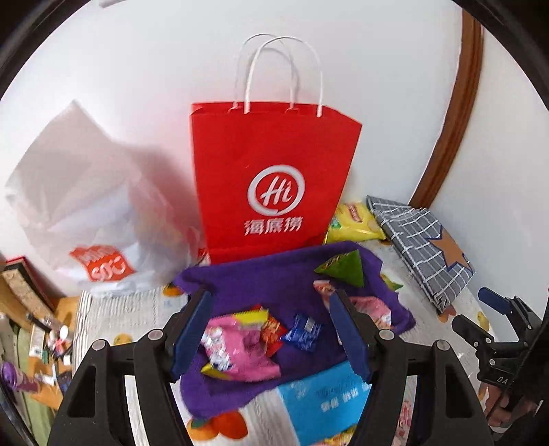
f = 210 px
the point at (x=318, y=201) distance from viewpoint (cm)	33.2
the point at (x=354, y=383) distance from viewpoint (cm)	19.6
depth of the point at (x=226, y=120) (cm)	20.7
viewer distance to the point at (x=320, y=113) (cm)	30.1
